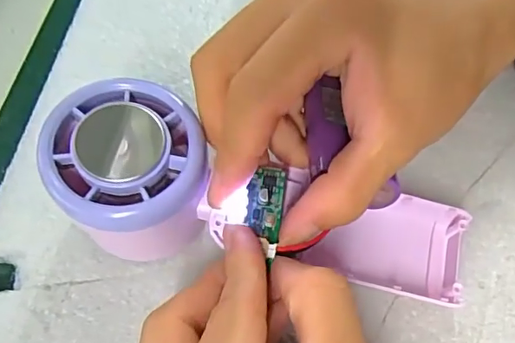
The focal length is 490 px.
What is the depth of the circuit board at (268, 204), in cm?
18.0
